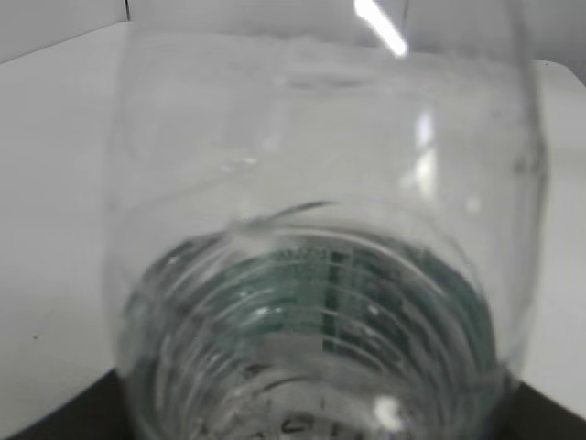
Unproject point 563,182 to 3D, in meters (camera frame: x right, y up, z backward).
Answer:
(0.168, 0.014, -0.282)

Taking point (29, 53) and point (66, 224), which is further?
point (29, 53)

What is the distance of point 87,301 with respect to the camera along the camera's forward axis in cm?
18.7

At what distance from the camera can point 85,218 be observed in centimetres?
23.4

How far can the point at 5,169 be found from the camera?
0.272 meters

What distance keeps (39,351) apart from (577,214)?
27.0 cm

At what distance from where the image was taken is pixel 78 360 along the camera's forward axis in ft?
0.538

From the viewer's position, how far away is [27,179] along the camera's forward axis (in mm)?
264

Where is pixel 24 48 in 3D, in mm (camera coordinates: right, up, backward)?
(-281, 164, -476)

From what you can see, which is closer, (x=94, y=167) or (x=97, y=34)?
(x=94, y=167)

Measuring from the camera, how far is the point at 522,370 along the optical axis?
0.168 metres

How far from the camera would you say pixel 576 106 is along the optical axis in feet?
1.281

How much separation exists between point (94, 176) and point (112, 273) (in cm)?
8.8

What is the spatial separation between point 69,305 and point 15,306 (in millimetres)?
21

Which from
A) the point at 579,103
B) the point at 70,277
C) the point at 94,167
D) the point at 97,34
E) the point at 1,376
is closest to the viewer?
the point at 1,376

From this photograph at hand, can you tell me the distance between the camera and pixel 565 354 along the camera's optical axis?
6.85 inches

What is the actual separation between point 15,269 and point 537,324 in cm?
22.5

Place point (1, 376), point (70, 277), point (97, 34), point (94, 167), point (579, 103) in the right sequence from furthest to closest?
point (97, 34) → point (579, 103) → point (94, 167) → point (70, 277) → point (1, 376)

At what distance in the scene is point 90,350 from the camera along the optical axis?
0.168 metres

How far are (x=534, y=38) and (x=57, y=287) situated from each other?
57.0 centimetres

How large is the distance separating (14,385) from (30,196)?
0.125m

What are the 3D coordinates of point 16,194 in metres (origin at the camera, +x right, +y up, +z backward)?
(-0.152, 0.006, -0.250)

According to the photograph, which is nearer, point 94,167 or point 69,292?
point 69,292
